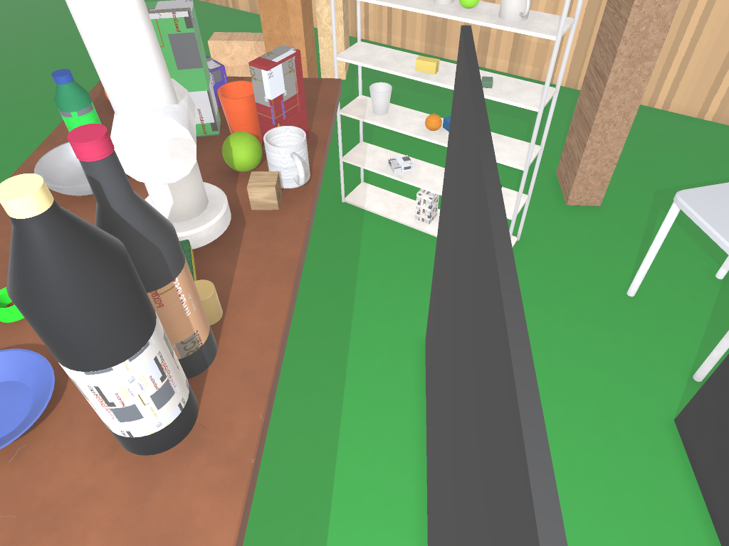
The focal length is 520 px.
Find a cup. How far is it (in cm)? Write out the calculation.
Position in the image: (240, 108)
Edge pixels: (226, 117), (256, 111)
Span in the image = sqrt((256 - 226)^2 + (117 - 111)^2) = 31 px
Real span ≈ 5.2 cm
Distance from the camera = focal length * real span / span in the image = 520 * 5.2 / 31 = 87.2 cm
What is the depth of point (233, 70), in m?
2.77
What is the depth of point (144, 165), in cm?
65.9
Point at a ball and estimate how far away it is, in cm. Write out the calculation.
Position in the image: (242, 151)
Edge pixels: (227, 137), (256, 165)
Span in the image = sqrt((256 - 227)^2 + (165 - 137)^2) = 40 px
Real span ≈ 6.4 cm
Distance from the camera = focal length * real span / span in the image = 520 * 6.4 / 40 = 83.2 cm
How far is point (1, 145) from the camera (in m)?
2.75
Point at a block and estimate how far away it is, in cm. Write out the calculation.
Position in the image: (264, 190)
Edge pixels: (264, 171), (264, 209)
Span in the image = 209 - 171 = 38 px
Real span ≈ 5.9 cm
Distance from the camera = focal length * real span / span in the image = 520 * 5.9 / 38 = 80.7 cm
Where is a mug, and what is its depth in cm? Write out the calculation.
Position in the image: (287, 156)
Edge pixels: (283, 125), (291, 187)
Span in the image = sqrt((291 - 283)^2 + (187 - 125)^2) = 63 px
Real span ≈ 10.4 cm
Distance from the camera = focal length * real span / span in the image = 520 * 10.4 / 63 = 85.8 cm
